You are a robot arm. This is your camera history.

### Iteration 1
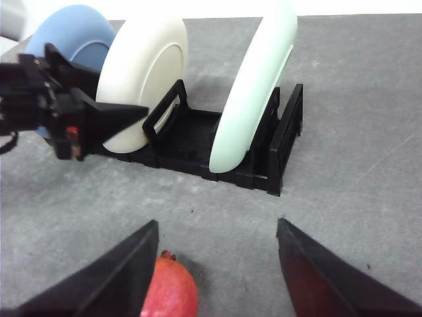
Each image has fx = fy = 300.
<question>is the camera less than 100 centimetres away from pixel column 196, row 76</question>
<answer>Yes</answer>
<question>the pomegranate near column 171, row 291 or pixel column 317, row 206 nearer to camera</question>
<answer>pomegranate near column 171, row 291</answer>

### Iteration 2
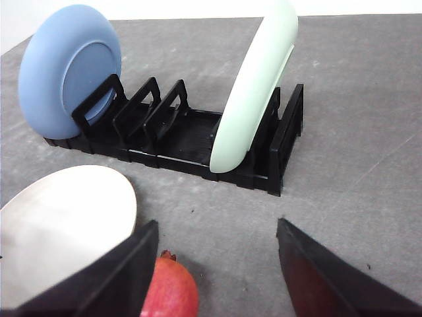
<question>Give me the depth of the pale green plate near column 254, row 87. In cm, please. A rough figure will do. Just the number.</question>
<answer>25</answer>
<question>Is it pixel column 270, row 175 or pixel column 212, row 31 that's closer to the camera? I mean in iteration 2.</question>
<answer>pixel column 270, row 175</answer>
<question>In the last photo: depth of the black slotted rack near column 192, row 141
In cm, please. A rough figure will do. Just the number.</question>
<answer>44</answer>
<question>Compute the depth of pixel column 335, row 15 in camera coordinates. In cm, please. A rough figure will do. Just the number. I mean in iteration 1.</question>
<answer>63</answer>
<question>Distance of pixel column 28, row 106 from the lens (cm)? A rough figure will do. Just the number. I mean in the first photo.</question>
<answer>27</answer>
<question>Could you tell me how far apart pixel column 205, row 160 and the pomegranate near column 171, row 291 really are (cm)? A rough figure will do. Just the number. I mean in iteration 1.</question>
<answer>18</answer>
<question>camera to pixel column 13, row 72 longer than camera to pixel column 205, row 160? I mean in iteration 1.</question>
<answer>No</answer>
